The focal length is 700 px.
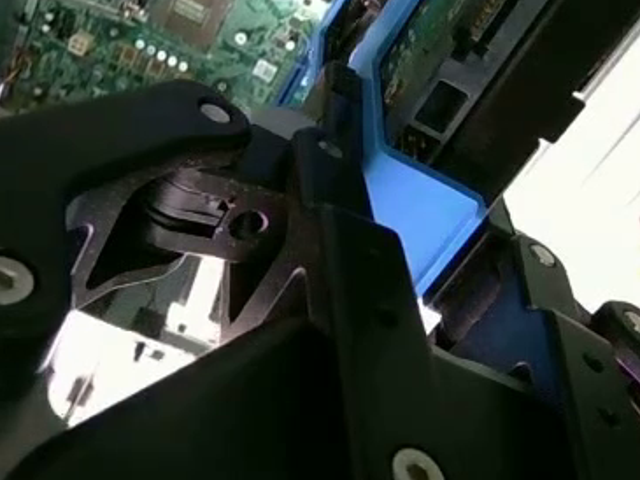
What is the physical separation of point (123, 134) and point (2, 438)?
0.043 meters

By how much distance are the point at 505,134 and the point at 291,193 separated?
0.048 metres

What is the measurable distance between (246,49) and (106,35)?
0.089 m

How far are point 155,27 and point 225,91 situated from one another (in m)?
0.059

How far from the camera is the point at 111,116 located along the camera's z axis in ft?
0.318

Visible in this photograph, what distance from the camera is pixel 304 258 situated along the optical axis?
0.096m

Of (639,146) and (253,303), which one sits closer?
(253,303)

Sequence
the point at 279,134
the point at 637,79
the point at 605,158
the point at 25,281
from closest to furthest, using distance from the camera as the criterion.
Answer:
the point at 25,281, the point at 279,134, the point at 637,79, the point at 605,158

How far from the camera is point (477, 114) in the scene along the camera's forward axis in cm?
13.1

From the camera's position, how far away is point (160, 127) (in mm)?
99

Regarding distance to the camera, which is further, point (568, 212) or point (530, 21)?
point (568, 212)

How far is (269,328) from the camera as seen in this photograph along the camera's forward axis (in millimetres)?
85

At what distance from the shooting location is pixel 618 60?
1.435ft

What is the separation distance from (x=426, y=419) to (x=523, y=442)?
18 millimetres

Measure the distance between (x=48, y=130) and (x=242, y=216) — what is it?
3.5cm

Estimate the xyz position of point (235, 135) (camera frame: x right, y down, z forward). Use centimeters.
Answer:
(-1.3, -1.7, 11.0)

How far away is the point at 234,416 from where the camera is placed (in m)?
0.072

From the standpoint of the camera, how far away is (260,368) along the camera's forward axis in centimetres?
7.9

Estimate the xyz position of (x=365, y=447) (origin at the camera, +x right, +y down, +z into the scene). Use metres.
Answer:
(0.004, 0.020, 0.067)

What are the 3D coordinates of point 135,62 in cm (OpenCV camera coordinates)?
(-11.8, -11.4, 44.2)

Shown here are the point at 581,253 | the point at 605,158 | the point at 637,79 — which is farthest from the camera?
the point at 581,253

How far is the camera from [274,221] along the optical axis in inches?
4.49

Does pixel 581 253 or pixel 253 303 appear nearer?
pixel 253 303
